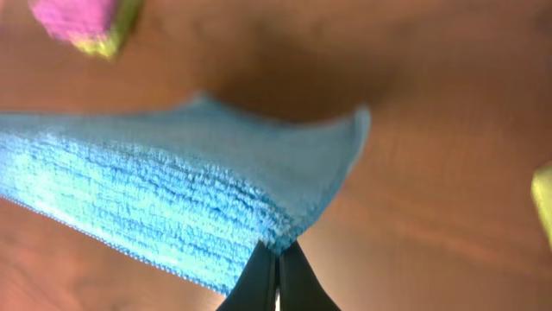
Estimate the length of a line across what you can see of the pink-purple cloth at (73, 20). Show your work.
Actual size ≈ 11.8 cm
Endpoints: (39, 20), (112, 20)
Size in the image = 112 - 39 = 73 px
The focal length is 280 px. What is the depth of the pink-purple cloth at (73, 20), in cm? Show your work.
Depth = focal length · actual size / size in the image = 280 · 11.8 / 73 = 45.3 cm
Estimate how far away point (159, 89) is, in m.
0.461
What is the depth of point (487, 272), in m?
0.279
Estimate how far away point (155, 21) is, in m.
0.487
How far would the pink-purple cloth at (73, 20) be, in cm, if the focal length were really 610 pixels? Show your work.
Depth = focal length · actual size / size in the image = 610 · 11.8 / 73 = 98.6 cm
